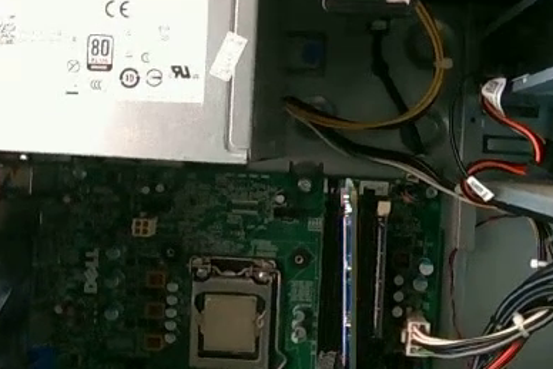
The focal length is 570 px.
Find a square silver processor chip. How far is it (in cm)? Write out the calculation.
Position in the image: (230, 331)
Opposite edges: (228, 353), (231, 295)
Size in the image = √((231 − 228)² + (353 − 295)²) = 58 px
Actual size ≈ 3.4 cm
Depth = focal length × actual size ÷ size in the image = 570 × 3.4 ÷ 58 = 33.4 cm
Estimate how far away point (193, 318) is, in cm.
32.3
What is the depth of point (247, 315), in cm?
32.3
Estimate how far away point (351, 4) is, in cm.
18.7
